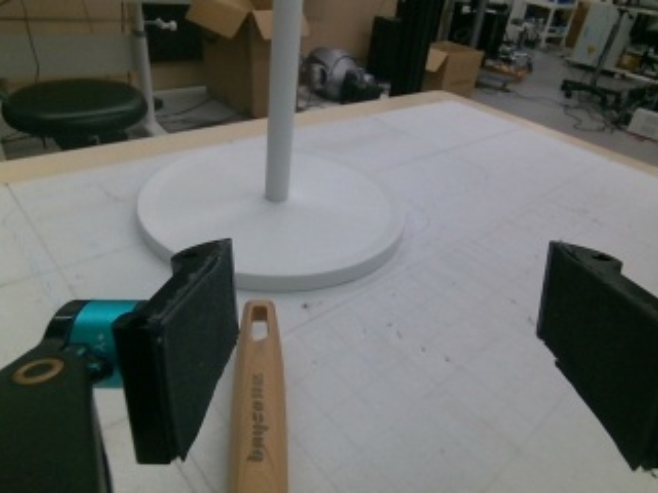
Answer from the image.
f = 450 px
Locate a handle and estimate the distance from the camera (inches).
(256, 411), 7 in
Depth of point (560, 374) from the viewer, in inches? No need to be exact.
approx. 10 in
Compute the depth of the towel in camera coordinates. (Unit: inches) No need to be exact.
I don't see any towel in this image.
